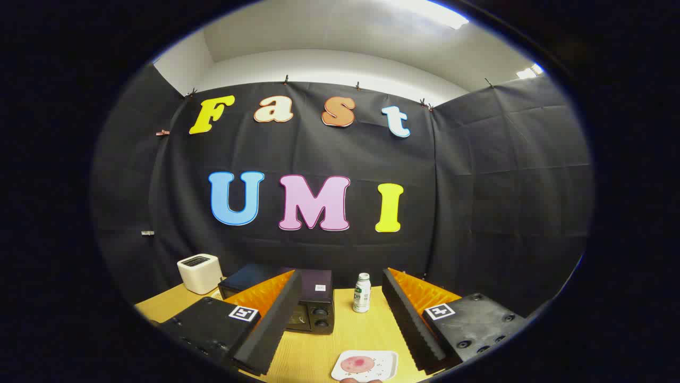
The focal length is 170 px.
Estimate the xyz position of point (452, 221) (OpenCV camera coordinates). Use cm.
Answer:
(68.3, 16.8, 94.5)

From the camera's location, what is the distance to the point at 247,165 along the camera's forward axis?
2.691 feet

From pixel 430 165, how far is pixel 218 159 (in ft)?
4.405

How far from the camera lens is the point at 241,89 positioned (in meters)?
0.841

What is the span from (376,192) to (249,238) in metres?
0.742

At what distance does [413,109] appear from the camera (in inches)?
43.48

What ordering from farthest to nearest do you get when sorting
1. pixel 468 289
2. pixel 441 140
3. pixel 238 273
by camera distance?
pixel 441 140 → pixel 468 289 → pixel 238 273

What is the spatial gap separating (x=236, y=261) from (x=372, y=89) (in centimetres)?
161.4

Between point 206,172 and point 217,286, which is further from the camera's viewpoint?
point 206,172

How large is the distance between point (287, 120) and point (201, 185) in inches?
26.55

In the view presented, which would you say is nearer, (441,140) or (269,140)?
(269,140)

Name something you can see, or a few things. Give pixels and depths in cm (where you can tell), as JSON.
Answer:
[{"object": "green label", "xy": [362, 293], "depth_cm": 51.5}, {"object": "white tray", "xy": [366, 366]}, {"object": "white toaster", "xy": [200, 273]}, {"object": "black toaster oven", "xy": [311, 303], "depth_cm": 34.4}, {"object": "wooden table", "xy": [340, 335]}]

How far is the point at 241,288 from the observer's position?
35.5 centimetres

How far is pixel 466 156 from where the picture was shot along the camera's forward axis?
34.60 inches

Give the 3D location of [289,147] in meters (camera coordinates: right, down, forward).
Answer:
(-0.299, -0.322, 0.884)

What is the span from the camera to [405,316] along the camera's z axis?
7.5 cm

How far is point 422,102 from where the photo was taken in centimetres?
113.5

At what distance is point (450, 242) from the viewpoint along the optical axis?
92.9 cm
